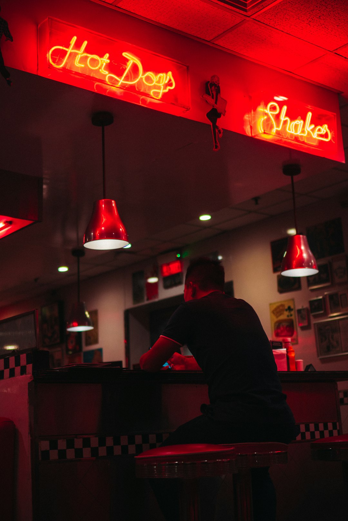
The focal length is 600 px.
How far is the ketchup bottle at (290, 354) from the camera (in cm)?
416.4
